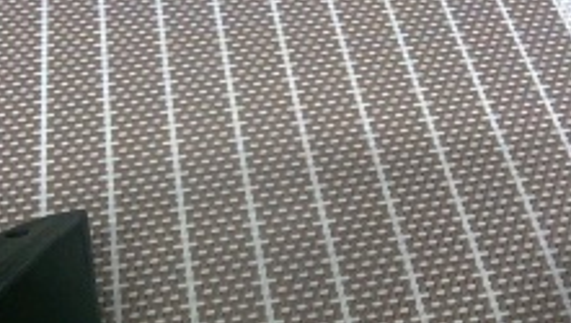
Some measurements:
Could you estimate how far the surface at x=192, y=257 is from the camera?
Close to 4.0 inches.
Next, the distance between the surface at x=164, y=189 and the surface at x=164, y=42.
Just about 1.5 inches.
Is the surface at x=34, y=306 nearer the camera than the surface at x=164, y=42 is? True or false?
True.
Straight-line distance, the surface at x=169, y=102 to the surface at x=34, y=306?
Looks like 2.3 inches.
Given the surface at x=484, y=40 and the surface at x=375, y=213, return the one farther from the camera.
I think the surface at x=484, y=40.
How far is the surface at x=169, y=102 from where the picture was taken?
I'd say 4.7 inches.
